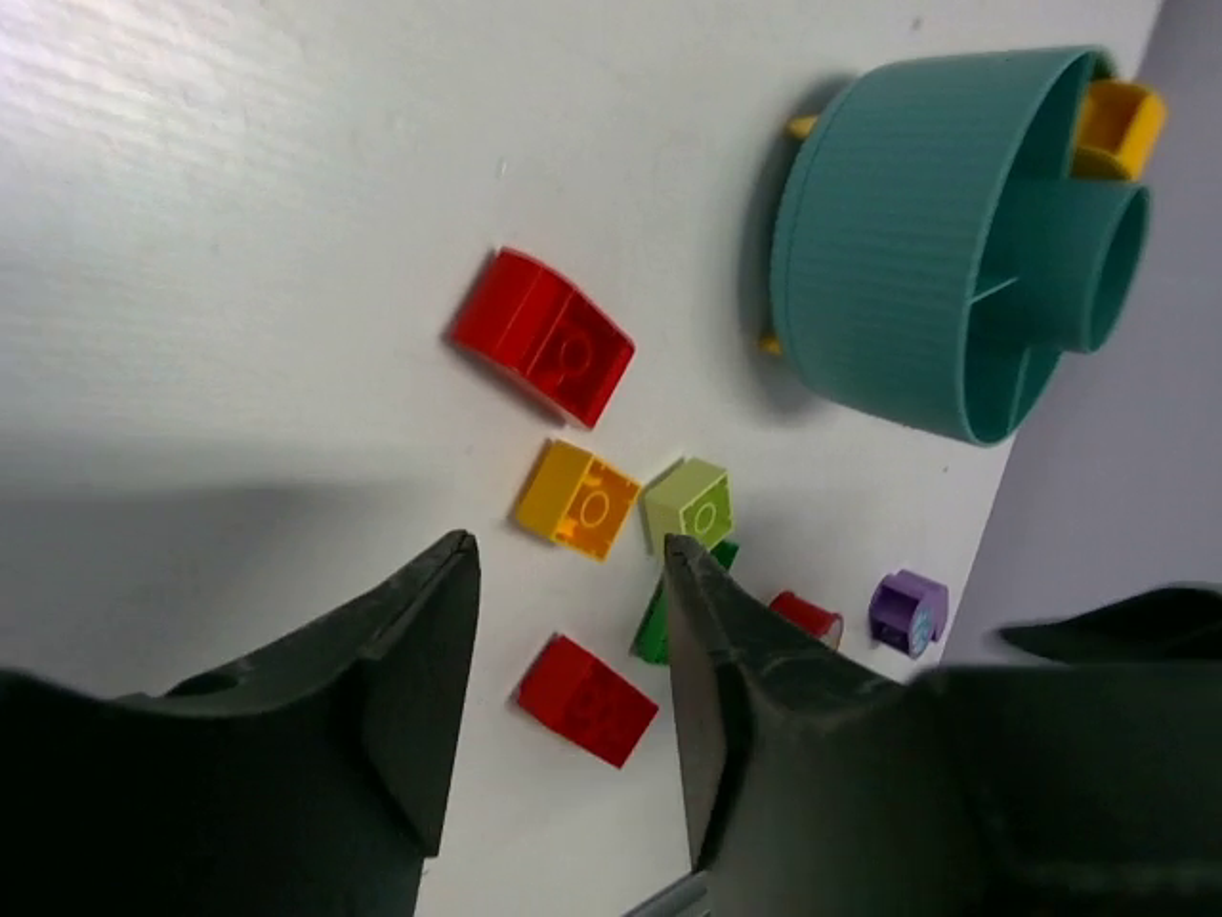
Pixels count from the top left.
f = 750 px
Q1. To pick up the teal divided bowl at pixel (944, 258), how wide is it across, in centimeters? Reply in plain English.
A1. The physical width of the teal divided bowl at pixel (944, 258) comes out to 14.3 cm.

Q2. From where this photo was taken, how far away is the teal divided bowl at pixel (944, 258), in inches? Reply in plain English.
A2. The distance between the lens and the teal divided bowl at pixel (944, 258) is 9.5 in.

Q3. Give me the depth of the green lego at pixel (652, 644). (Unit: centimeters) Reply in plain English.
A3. From where the picture was taken, the green lego at pixel (652, 644) is about 33.4 cm away.

